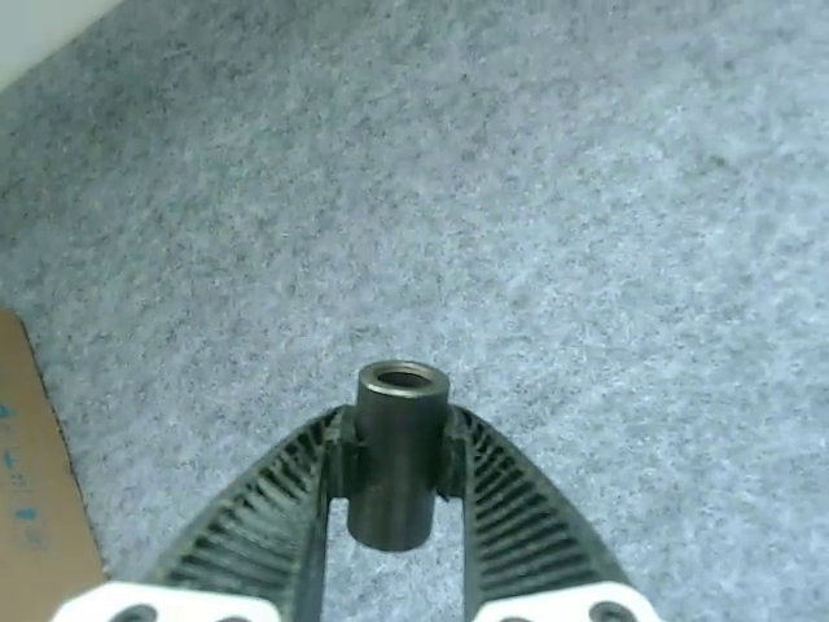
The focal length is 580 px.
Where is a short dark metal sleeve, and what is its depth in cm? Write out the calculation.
Position in the image: (402, 408)
Edge pixels: (383, 550), (408, 361)
Size in the image = √((408 − 383)² + (550 − 361)²) = 191 px
Physical size ≈ 3.9 cm
Distance from the camera = focal length × physical size ÷ size in the image = 580 × 3.9 ÷ 191 = 11.8 cm
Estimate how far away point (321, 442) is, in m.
0.113
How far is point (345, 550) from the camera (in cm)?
19.6
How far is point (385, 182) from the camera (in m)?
0.235
